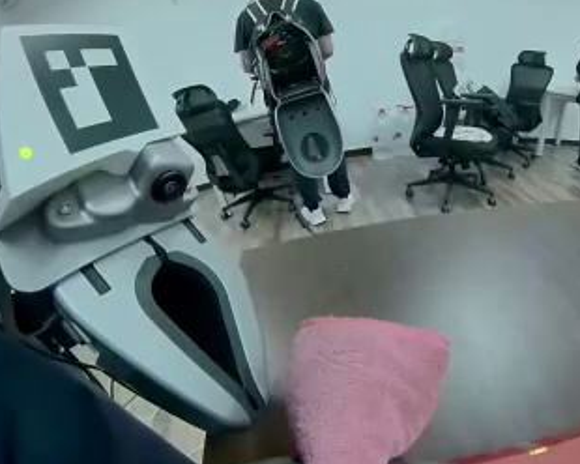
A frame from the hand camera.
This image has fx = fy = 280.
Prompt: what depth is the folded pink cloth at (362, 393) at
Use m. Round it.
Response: 0.09m

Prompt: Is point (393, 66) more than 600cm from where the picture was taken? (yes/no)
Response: No

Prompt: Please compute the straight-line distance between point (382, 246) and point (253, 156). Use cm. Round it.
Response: 185cm

